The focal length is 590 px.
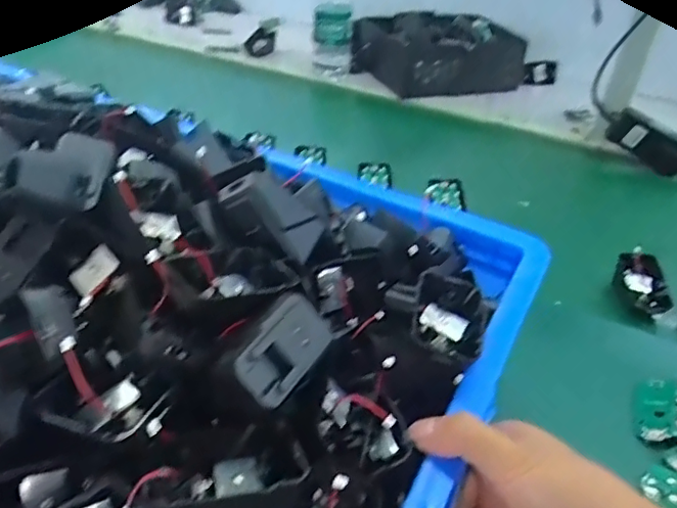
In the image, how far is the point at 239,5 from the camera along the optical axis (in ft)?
4.355

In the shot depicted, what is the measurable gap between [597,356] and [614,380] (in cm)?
3.7

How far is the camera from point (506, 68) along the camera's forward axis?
1036 millimetres

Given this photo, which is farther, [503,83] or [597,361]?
[503,83]

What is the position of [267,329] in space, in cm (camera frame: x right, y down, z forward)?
(-3.6, 3.8, 29.7)

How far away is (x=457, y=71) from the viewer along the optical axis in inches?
39.80

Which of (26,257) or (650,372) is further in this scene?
(650,372)

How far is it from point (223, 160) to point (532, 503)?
1.023ft

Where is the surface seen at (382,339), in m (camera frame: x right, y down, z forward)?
(0.028, 0.053, 0.369)

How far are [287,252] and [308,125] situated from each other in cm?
86.0

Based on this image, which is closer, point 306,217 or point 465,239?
point 306,217

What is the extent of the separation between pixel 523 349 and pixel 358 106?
0.558 m

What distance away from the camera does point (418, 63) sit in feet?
3.305

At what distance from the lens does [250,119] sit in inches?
48.87

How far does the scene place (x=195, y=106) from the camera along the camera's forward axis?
1.260 metres

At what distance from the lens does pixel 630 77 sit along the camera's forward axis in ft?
2.749

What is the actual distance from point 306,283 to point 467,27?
918mm

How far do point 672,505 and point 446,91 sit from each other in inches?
29.36

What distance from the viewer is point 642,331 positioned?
60.9 cm

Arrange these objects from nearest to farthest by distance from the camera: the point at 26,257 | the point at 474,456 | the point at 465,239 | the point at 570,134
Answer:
1. the point at 474,456
2. the point at 26,257
3. the point at 465,239
4. the point at 570,134

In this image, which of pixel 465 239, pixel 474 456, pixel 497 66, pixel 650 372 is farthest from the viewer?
pixel 497 66

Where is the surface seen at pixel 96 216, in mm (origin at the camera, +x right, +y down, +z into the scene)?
(-146, -23, 358)

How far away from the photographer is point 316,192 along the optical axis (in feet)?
1.411
